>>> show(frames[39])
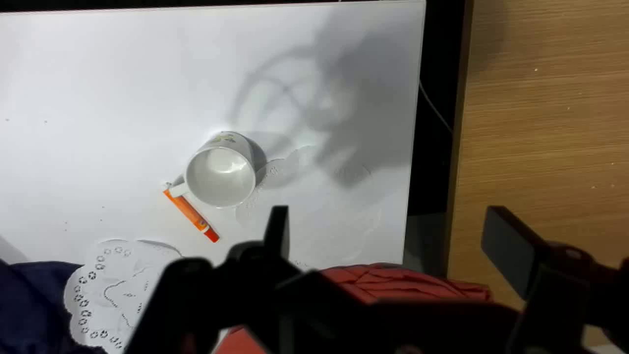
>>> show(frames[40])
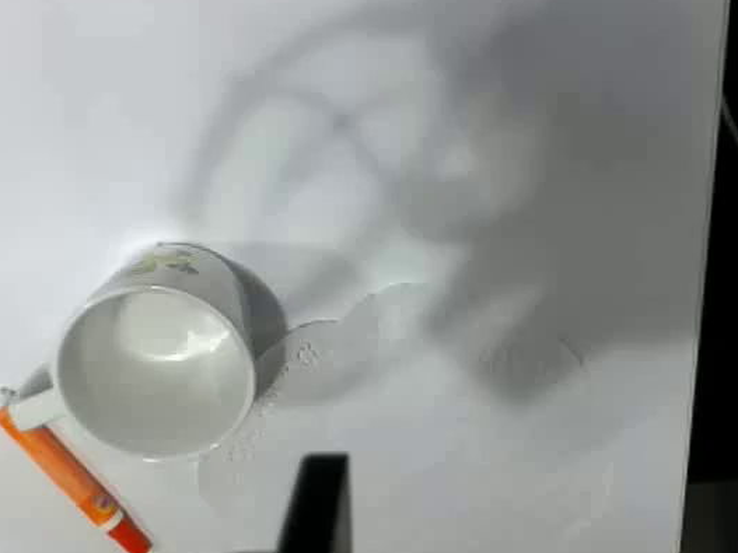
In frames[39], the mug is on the left.
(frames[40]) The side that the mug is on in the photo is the left.
